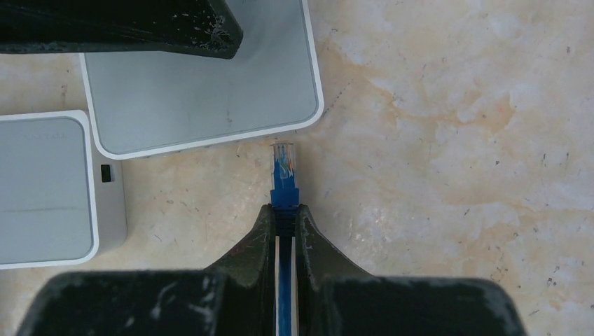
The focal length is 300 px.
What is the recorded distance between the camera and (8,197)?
135 mm

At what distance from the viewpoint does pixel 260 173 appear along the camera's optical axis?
154 millimetres

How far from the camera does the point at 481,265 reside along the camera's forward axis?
152mm

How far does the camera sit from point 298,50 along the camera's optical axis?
0.130m

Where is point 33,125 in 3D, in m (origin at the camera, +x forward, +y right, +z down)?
(0.134, -0.118, -0.020)

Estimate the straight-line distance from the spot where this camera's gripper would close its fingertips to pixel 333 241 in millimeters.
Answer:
28

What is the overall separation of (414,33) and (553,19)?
69 mm

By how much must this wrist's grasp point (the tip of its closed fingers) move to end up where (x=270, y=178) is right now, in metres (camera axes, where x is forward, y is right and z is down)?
(0.005, -0.010, -0.016)

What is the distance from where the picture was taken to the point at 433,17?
0.150 m

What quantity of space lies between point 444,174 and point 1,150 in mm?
208

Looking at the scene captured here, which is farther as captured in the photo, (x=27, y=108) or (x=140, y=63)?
(x=27, y=108)

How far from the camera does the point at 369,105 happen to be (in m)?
0.152

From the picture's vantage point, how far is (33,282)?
15.8cm

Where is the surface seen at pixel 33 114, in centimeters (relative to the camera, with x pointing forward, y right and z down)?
(13.4, -11.8, -2.5)

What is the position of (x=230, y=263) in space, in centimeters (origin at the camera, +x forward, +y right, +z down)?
(7.9, -1.7, 2.4)

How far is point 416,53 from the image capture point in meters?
0.150

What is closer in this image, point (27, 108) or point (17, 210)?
point (17, 210)

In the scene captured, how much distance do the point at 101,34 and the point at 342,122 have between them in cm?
10.4

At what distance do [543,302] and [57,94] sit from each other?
10.68 inches

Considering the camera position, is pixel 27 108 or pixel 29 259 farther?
pixel 27 108

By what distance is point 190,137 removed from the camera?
0.133 m

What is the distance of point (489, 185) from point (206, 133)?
5.48 inches

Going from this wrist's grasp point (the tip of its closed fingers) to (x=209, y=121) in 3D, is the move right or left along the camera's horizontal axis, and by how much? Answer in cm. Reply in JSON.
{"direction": "left", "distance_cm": 3.4}

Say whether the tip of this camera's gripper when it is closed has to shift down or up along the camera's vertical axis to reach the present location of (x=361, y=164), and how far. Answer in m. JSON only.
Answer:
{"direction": "up", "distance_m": 0.023}

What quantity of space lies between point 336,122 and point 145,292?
13.0cm
